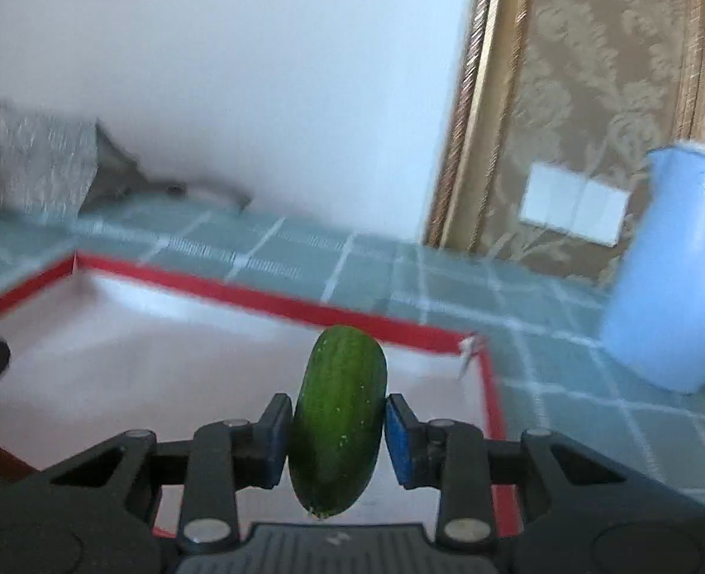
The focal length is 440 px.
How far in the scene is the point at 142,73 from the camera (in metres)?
0.679

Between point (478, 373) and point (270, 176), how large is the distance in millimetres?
568

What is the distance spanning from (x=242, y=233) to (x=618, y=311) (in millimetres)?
420

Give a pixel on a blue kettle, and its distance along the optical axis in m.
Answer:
(696, 269), 0.328 m

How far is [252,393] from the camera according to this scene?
0.834 ft

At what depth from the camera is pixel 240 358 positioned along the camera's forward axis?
282mm

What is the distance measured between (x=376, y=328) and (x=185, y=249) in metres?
0.236

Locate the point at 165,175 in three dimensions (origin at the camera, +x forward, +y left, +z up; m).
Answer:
(0.748, 0.342, 0.206)

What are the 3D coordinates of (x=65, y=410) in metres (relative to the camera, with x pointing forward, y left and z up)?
(0.202, 0.158, -0.068)

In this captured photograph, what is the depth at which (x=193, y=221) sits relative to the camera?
20.01 inches

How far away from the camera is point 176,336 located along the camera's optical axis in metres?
0.288

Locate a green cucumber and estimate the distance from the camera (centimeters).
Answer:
[342,412], 12.4 centimeters

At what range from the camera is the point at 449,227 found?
63.4cm

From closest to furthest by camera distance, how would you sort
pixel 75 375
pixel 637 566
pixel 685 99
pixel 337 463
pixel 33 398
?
pixel 637 566
pixel 337 463
pixel 33 398
pixel 75 375
pixel 685 99

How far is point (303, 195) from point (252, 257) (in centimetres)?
32.7

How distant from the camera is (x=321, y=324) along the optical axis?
0.304 m

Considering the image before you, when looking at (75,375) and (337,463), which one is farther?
(75,375)

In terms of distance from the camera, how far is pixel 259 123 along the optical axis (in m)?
0.703

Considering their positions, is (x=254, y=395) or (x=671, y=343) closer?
(x=254, y=395)
